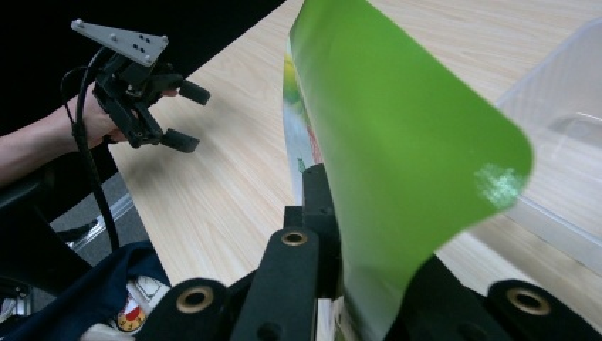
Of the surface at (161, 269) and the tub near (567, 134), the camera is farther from the surface at (161, 269).
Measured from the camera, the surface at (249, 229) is 33.8 centimeters away.
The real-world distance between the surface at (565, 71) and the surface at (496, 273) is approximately 16.8 centimeters.
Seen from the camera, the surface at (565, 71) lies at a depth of 24.2 centimeters.
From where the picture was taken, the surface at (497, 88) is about 33.1 centimeters away.
